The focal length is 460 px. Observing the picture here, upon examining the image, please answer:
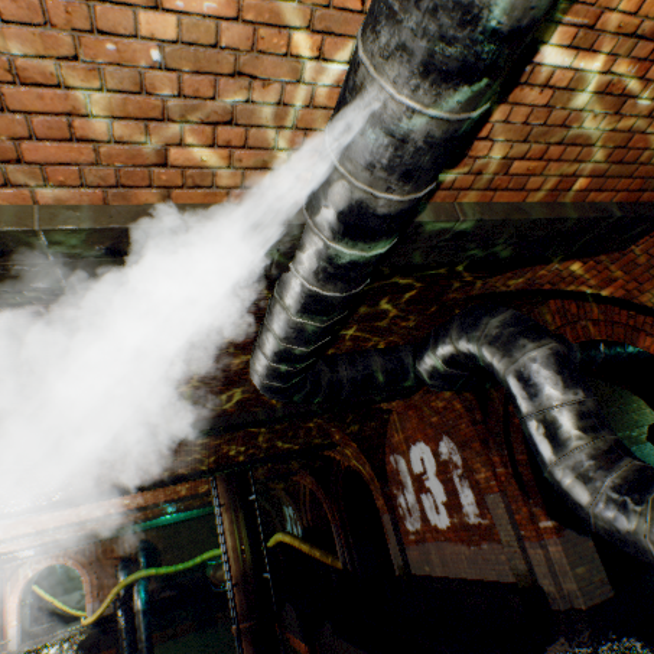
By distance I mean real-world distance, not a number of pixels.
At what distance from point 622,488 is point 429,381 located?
2.43 m

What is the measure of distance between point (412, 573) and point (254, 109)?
1226cm

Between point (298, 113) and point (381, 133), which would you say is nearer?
point (381, 133)

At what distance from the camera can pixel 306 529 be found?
2073 centimetres

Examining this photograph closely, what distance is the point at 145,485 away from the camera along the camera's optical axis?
10.9 m

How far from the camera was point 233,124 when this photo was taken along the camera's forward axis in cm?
234

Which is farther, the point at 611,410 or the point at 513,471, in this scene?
the point at 611,410

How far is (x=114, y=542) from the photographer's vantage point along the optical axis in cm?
2714

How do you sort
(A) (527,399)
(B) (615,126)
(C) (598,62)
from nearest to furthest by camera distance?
1. (C) (598,62)
2. (B) (615,126)
3. (A) (527,399)

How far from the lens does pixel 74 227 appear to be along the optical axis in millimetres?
2378

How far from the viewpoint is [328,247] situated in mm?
2754

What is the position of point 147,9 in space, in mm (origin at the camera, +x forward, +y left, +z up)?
(1871, 693, 1236)

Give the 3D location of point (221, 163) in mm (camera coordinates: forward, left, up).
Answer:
(2487, 548, 856)

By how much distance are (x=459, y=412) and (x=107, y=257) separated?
6.82 m

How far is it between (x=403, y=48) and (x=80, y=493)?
37.4 feet

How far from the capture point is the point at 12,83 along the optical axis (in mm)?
1943

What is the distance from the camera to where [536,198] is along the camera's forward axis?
3.45 m

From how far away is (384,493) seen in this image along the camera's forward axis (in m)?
12.4

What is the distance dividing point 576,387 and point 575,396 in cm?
7

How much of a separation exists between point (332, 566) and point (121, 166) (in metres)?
20.9

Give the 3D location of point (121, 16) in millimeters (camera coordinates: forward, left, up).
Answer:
(1866, 790, 1203)

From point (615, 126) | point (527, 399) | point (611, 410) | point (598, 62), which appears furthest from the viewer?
point (611, 410)

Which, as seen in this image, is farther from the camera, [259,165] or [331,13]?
[259,165]
